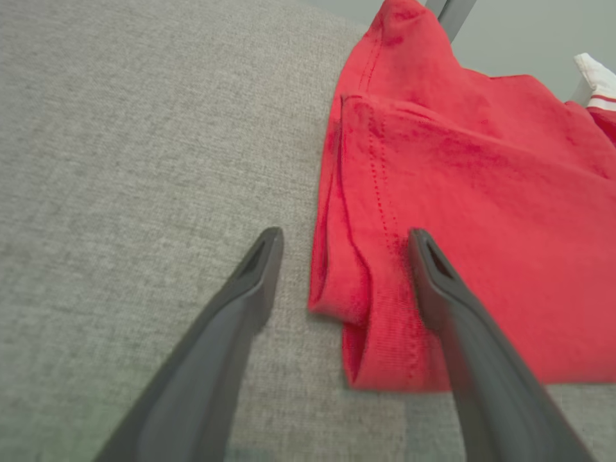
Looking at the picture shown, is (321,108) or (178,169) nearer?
(178,169)

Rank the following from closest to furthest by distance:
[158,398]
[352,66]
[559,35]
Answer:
[158,398] → [352,66] → [559,35]

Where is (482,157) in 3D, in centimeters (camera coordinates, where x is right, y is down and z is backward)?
(7.3, -3.1, -12.3)

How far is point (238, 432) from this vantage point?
2.88 inches

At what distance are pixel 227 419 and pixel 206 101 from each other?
0.115 m

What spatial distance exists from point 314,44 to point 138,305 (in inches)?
6.95

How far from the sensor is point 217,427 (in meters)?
0.064

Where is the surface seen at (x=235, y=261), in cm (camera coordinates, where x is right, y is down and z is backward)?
(-2.1, 0.9, -9.5)

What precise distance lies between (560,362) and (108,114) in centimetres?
17.8

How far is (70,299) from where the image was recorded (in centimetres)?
8.0

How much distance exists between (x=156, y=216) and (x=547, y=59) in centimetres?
71.3

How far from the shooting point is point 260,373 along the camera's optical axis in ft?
0.265

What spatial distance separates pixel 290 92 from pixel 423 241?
9.9cm

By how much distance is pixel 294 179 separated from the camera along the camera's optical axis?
4.63 inches

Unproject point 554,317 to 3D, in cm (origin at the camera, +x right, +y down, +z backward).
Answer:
(8.8, 3.1, -10.4)

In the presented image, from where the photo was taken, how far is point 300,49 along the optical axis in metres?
0.178

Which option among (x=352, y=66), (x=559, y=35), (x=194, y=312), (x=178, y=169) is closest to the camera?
(x=194, y=312)

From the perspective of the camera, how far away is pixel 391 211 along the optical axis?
10.8 centimetres

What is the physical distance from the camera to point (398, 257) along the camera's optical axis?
0.099 meters

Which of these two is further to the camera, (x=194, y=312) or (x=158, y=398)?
(x=194, y=312)

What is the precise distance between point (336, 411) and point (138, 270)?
0.208 ft

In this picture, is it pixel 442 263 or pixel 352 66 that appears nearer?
pixel 442 263

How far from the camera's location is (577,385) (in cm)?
10.0
